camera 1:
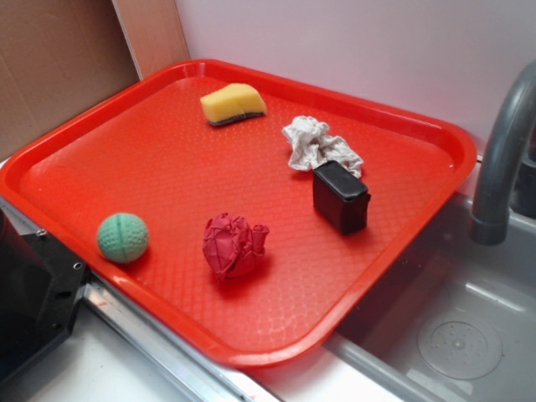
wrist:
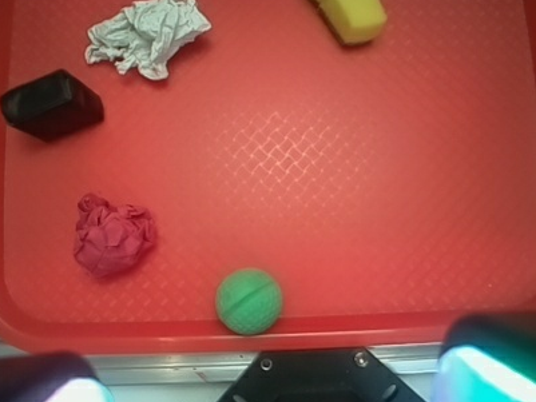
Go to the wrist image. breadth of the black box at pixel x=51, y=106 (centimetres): 5.3
